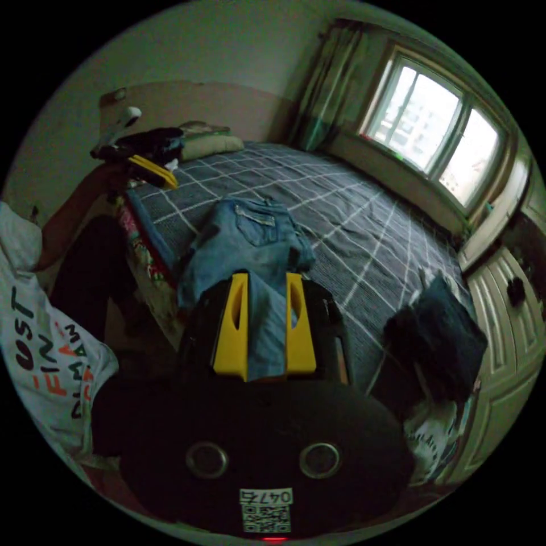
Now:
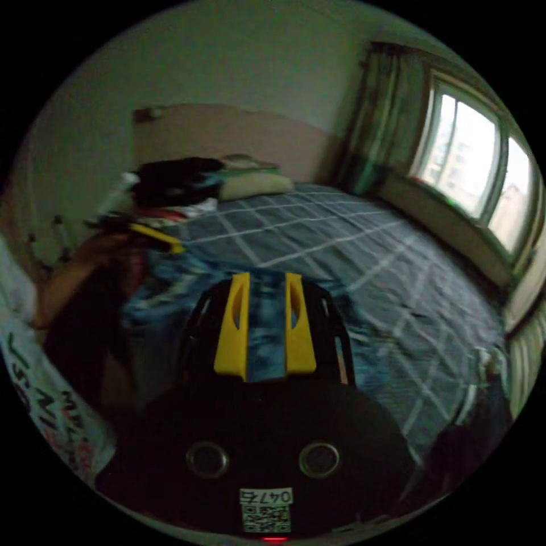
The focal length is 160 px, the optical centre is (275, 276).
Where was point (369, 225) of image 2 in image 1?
[312, 173]
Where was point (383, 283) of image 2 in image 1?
[317, 207]
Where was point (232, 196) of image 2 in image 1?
[191, 156]
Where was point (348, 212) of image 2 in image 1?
[295, 164]
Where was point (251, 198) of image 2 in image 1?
[207, 157]
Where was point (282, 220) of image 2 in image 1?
[235, 170]
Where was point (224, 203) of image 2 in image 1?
[184, 162]
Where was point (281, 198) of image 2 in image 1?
[234, 155]
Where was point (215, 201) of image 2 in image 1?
[177, 161]
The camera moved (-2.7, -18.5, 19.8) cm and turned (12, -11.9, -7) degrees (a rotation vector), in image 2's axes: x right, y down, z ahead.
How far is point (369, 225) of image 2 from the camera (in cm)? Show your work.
In image 1: (312, 173)
Lens distortion: too large to triangulate
Estimated depth ≈ 97.3 cm
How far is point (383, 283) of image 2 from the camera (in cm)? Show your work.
In image 1: (317, 207)
Lens distortion: too large to triangulate
Estimated depth ≈ 57.1 cm
